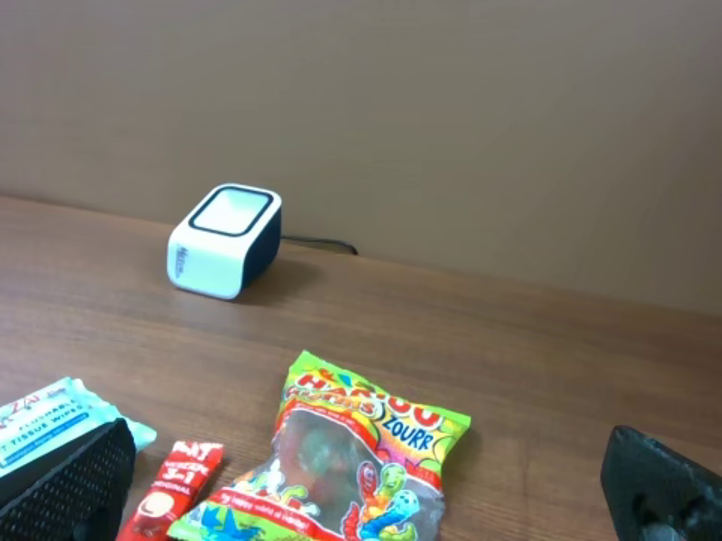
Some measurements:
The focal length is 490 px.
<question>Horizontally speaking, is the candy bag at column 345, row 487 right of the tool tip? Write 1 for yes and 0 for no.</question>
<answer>0</answer>
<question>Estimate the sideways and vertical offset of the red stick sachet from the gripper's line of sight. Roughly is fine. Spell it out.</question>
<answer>Left by eleven centimetres, down by seventeen centimetres</answer>
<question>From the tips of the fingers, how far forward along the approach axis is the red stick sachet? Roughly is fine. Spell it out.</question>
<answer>Sixteen centimetres</answer>
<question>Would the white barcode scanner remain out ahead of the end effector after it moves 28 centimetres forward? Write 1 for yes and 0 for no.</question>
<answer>1</answer>
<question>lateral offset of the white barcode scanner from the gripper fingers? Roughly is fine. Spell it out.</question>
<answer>Left by fifteen centimetres</answer>
